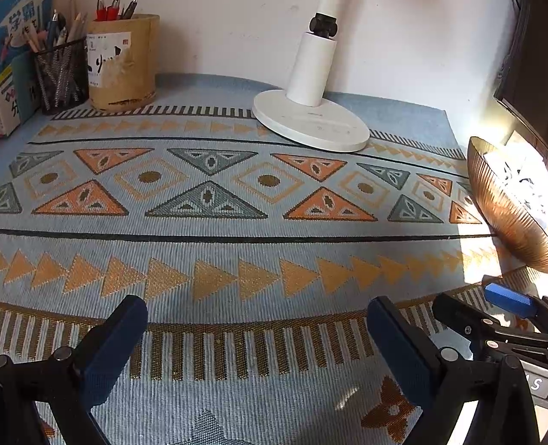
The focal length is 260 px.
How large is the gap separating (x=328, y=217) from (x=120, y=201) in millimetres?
159

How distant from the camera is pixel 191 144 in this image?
0.778 ft

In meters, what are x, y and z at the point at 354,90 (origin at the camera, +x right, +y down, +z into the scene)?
(0.142, -0.226, 0.400)

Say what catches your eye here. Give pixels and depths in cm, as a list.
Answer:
- woven blue patterned tablecloth [214,235]: 16.8 cm

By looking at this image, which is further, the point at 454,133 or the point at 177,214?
the point at 454,133

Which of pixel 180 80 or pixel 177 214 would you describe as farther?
pixel 180 80

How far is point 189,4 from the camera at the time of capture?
0.844 ft

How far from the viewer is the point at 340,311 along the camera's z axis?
0.149 meters

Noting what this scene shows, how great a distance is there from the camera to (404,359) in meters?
0.073

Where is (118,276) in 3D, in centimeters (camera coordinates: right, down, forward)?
(-8.8, 3.1, 13.0)

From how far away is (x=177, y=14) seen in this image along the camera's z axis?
0.865ft

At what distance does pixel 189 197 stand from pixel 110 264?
0.077 m

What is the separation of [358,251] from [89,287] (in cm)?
17.9

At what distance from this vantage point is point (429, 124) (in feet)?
1.395

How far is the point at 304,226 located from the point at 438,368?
0.466 feet

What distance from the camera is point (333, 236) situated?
0.630 feet

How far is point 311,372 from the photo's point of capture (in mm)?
120

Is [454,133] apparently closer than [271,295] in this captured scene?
No
